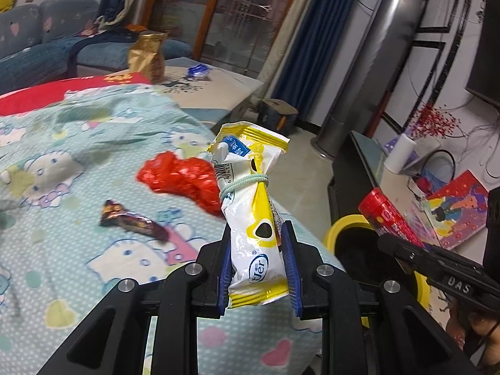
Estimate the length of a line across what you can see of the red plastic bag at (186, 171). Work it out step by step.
Actual span ≈ 4.8 cm
Endpoints: (178, 194), (193, 157)
Span in pixels = √((193 − 178)² + (194 − 157)²) = 40 px
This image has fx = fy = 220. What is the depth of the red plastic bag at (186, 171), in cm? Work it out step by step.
Distance = focal length × actual span / span in pixels = 220 × 4.8 / 40 = 26.4 cm
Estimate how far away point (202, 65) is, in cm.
121.5
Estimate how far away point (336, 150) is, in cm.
185.9
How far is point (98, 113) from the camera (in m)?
0.32
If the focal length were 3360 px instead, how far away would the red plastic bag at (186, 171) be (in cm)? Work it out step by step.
Distance = focal length × actual span / span in pixels = 3360 × 4.8 / 40 = 403.2 cm
